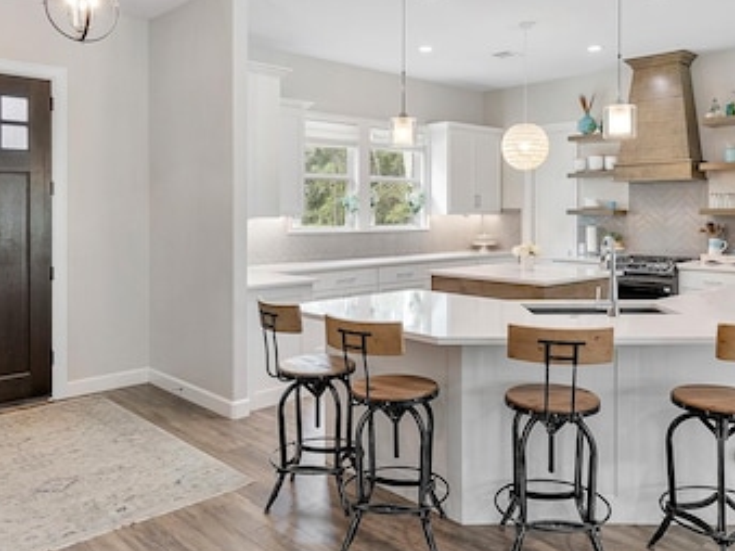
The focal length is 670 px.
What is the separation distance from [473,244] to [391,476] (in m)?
5.26

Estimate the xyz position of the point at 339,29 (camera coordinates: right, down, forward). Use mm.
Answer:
(-238, -2140, 5773)

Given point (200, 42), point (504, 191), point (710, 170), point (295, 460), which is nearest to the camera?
point (295, 460)

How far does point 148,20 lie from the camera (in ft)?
18.1

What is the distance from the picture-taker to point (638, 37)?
595 cm

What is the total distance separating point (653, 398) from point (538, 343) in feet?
2.73

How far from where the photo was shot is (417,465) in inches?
131

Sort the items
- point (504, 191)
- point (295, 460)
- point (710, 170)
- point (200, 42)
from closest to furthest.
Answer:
point (295, 460), point (200, 42), point (710, 170), point (504, 191)

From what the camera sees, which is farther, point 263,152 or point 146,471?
point 263,152

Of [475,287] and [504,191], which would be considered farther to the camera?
[504,191]

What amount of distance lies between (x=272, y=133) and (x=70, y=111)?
1.52m

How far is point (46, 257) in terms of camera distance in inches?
203

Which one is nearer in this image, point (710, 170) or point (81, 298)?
point (81, 298)

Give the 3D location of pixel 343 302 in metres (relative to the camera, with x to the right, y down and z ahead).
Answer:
(-0.13, 0.15, 3.85)

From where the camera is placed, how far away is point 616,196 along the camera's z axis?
7.31 meters

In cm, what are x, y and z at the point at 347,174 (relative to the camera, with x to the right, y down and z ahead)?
(-20, -109, 720)

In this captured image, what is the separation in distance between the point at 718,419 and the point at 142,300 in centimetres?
447

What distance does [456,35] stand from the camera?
234 inches

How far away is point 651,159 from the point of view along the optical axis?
657cm

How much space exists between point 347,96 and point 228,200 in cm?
289

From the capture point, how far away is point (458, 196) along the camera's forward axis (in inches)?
307

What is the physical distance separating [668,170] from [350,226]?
10.7 ft

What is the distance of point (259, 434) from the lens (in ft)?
14.6
